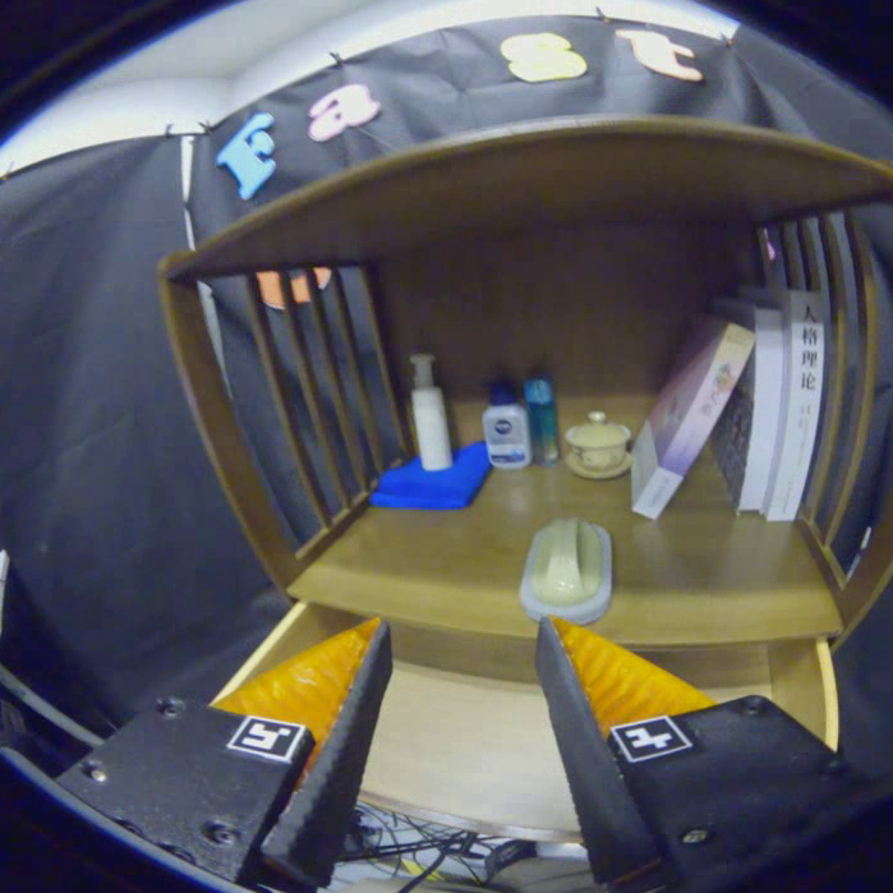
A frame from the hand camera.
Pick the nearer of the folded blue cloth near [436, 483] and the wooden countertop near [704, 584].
The wooden countertop is nearer the lens.
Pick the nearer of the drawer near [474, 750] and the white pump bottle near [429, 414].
The drawer is nearer the lens.
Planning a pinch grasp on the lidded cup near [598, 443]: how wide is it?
Maybe 8.3 cm.
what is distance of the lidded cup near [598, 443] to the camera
The depth is 48.6 cm.
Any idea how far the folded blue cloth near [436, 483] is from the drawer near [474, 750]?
approx 37.0 cm
